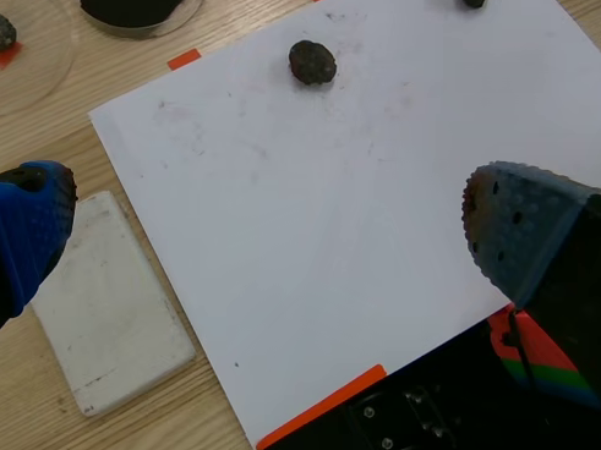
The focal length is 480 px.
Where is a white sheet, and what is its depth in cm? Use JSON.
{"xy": [324, 206], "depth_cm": 26.8}
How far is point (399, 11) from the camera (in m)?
0.302
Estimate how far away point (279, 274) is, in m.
0.258
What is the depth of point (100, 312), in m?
0.242
